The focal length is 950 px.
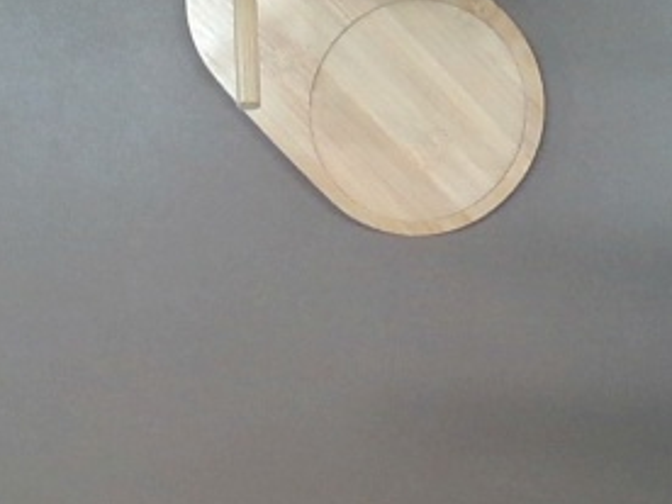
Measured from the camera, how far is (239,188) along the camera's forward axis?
1.807 feet

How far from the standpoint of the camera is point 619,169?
1.806 ft

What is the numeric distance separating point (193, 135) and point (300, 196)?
7.0 cm

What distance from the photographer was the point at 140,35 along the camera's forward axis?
54.3 cm

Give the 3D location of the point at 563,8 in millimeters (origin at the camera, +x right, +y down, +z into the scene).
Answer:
(125, -133, 542)

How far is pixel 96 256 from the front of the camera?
1.817 feet

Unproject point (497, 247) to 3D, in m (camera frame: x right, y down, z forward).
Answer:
(0.093, -0.002, 0.555)

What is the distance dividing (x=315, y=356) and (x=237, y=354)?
46 mm

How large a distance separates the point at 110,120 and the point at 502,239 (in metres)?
0.24

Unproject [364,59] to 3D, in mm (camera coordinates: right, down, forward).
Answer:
(15, -105, 537)

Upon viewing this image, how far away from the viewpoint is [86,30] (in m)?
0.54

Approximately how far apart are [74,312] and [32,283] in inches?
1.17

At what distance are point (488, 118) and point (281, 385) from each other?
0.639 feet

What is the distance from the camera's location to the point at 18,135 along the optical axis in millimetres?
547

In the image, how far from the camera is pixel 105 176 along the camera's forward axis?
550mm

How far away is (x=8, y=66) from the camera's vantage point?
54.4 centimetres

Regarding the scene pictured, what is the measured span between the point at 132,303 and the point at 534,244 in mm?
238

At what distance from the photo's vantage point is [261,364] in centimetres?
56.0
